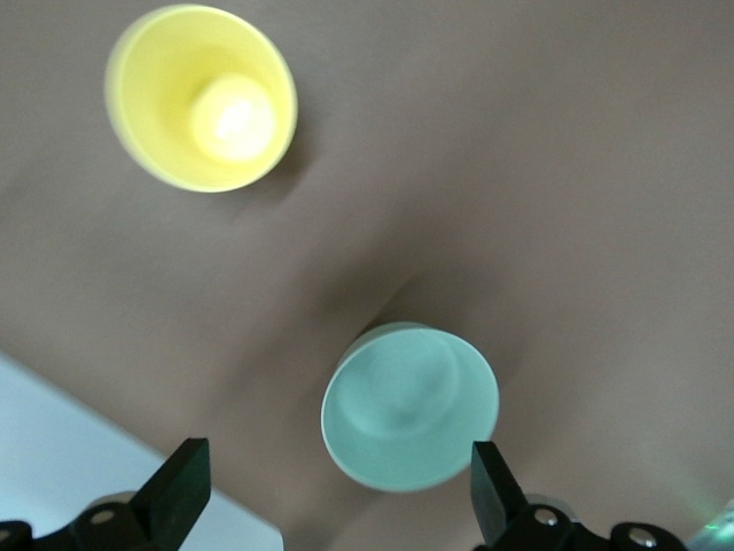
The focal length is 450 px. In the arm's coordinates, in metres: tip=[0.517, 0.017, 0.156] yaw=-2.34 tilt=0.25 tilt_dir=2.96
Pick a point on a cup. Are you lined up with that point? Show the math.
Cup: pixel (411, 396)
Going straight down, the gripper lands at: (324, 303)
Offset right in the image ≈ 0.064 m
Offset up in the image ≈ -0.079 m
Image right, in the arm's axes = (cos(yaw), sin(yaw)) = (cos(-2.34), sin(-2.34)) = (-0.696, -0.718)
Image up, in the arm's axes = (-sin(yaw), cos(yaw)) = (0.718, -0.696)
Move = offset right * image right + offset up * image up = 0.064 * (-0.696, -0.718) + (-0.079) * (0.718, -0.696) = (-0.101, 0.009) m
Target = tip + move = (0.517, 0.017) + (-0.101, 0.009) = (0.416, 0.026) m
Distance to move = sqrt((-0.101)^2 + 0.009^2) = 0.101 m
Lined up (within 0.02 m)? 0.101 >= 0.02, so no
